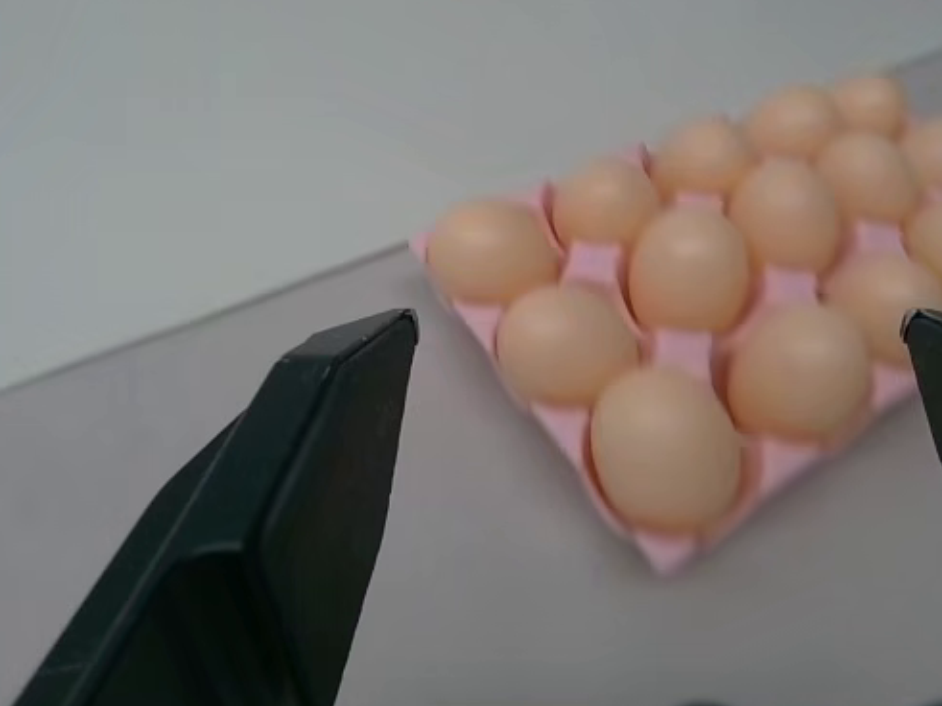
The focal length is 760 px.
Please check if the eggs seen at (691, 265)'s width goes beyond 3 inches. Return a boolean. false
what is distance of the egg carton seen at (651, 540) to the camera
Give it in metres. roughly 0.190 metres
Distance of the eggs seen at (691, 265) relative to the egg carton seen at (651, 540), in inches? roughly 3.3 inches
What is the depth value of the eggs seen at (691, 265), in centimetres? roughly 23.2 centimetres
